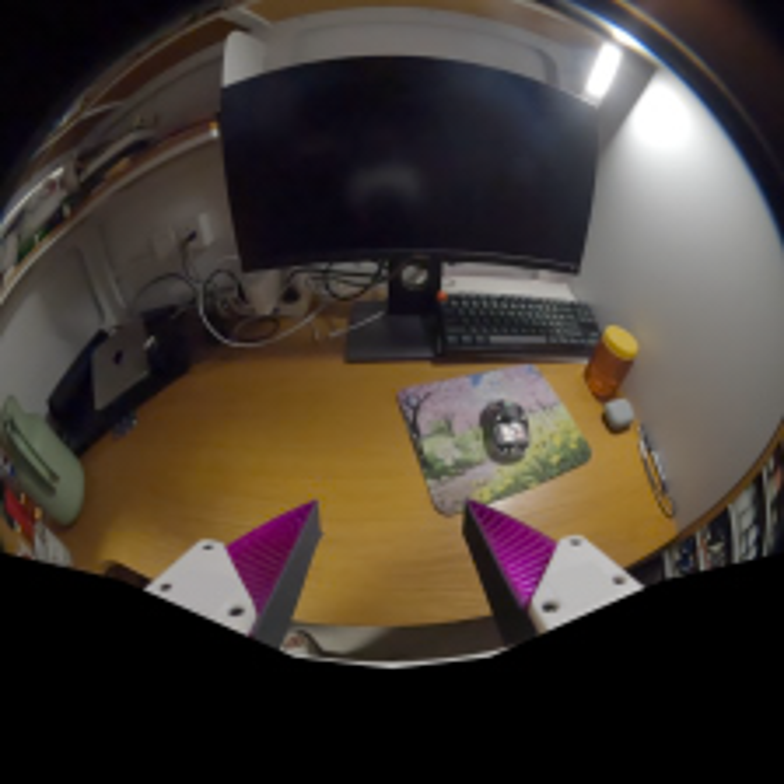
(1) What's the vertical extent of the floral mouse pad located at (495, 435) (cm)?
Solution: 4.1 centimeters
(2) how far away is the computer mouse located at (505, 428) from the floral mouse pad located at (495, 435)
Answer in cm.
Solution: 1.8 centimeters
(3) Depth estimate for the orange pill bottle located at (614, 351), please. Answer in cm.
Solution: 41.3 centimeters
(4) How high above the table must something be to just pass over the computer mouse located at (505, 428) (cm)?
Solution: 4.3 centimeters
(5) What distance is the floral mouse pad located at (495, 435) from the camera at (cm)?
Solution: 40.1 centimeters
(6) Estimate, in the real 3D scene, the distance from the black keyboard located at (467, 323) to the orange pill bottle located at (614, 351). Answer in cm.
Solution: 27.0 centimeters
